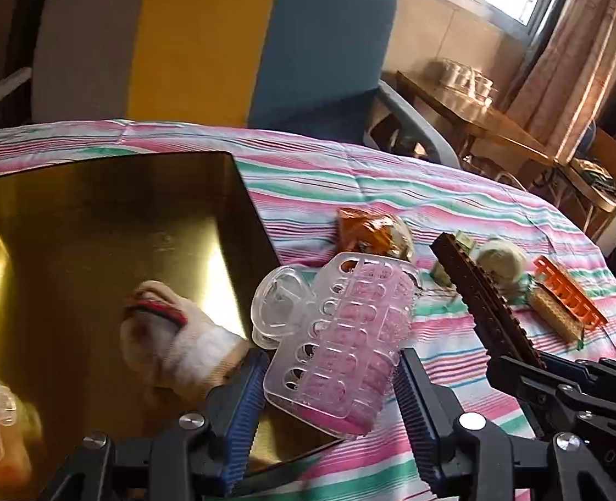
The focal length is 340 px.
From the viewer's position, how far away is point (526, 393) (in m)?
0.132

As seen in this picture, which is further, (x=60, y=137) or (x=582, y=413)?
(x=60, y=137)

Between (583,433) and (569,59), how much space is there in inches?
67.22

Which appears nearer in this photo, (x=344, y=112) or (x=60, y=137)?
(x=60, y=137)

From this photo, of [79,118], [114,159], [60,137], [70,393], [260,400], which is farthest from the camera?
[79,118]

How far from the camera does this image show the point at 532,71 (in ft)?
3.751

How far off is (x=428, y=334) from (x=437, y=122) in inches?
47.59

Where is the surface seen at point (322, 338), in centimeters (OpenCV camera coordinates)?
(0.5, 2.9, 11.0)

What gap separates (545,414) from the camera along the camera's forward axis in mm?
119

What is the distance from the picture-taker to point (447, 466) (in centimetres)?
6.2

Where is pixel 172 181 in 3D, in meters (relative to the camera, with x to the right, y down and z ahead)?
(-0.132, -0.067, 0.305)

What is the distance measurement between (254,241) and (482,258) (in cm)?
26.6

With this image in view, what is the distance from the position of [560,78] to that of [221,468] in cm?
177.1

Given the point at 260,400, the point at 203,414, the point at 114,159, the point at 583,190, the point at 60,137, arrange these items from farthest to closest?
the point at 583,190 > the point at 60,137 > the point at 114,159 > the point at 260,400 > the point at 203,414

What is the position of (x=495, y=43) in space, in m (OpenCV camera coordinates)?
(0.831, -0.962, 1.149)

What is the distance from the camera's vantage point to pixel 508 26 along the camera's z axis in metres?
1.094

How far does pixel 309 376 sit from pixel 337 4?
1.027 meters

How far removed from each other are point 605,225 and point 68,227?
230.6 cm

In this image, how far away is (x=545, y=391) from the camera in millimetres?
122

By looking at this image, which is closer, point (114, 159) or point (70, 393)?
point (70, 393)

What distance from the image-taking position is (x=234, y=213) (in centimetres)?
29.5

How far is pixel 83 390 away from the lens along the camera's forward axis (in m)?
0.169

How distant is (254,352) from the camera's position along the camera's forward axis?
0.112 meters
